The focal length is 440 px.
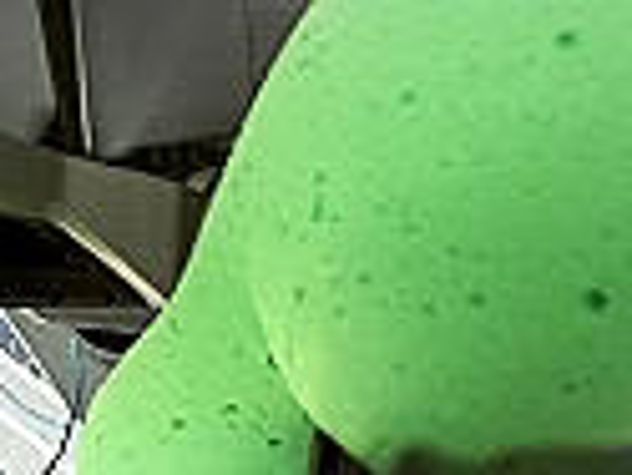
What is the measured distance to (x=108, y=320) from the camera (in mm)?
317

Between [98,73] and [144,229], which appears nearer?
[144,229]

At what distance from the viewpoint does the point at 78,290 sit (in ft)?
0.987

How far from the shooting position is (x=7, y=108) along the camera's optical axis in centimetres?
38.9

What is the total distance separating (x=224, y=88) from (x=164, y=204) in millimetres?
121

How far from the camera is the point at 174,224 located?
11.77 inches

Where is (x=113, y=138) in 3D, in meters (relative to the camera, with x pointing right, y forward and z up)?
(-0.189, 0.398, 0.092)

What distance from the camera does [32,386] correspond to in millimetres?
1035

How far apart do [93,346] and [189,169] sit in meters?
0.190

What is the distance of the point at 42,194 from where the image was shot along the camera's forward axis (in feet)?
0.871

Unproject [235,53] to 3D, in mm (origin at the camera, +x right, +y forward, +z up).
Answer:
(-65, 351, 148)

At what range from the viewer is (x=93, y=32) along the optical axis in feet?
1.258

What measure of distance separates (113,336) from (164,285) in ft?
0.574

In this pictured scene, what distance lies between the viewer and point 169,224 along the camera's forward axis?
0.297m

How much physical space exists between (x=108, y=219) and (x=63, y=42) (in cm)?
20.8

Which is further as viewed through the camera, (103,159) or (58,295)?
(103,159)
